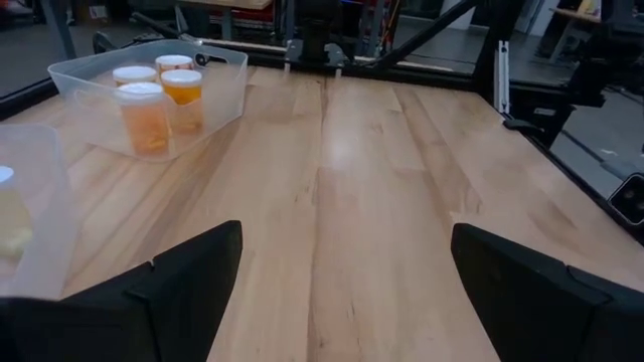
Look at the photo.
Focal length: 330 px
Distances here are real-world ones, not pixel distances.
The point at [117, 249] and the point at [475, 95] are 28 inches apart.
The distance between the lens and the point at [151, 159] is 14 inches.
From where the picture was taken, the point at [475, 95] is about 28 inches away.
